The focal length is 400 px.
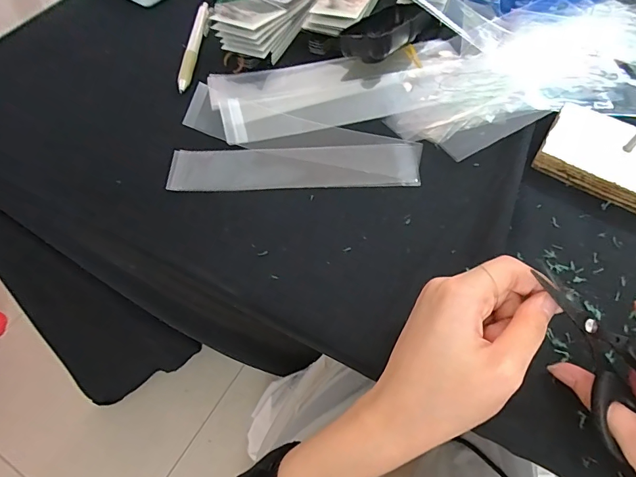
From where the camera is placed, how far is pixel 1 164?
449 mm

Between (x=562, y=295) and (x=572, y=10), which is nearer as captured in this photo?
(x=562, y=295)

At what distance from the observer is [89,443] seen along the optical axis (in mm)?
899

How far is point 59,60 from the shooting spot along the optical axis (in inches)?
19.56

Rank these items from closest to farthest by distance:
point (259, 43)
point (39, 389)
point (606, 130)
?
1. point (606, 130)
2. point (259, 43)
3. point (39, 389)

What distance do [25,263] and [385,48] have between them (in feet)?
2.078

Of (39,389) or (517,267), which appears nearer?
(517,267)

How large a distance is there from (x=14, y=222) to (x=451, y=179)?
1.873ft

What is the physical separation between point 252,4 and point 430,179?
0.789 ft

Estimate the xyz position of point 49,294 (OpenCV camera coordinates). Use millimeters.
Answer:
(-464, 97, 728)

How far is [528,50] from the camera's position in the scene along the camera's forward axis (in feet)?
1.195

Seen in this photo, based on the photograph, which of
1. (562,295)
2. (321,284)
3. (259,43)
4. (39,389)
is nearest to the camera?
(562,295)

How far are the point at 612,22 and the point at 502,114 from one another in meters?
0.176

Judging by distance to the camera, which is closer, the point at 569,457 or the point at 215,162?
the point at 569,457

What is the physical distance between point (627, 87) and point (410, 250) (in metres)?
0.258

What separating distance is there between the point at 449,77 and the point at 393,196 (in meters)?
0.136

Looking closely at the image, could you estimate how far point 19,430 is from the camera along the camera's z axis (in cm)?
93.0

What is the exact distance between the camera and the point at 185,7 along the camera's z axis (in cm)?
47.9

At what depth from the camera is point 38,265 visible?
2.190 feet

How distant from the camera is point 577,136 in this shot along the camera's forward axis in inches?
11.72

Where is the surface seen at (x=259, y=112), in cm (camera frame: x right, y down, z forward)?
(-4.8, -10.7, 34.5)

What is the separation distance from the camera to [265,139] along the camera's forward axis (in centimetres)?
33.5

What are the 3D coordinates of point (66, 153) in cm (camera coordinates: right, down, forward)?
(-32.5, -11.1, 54.4)
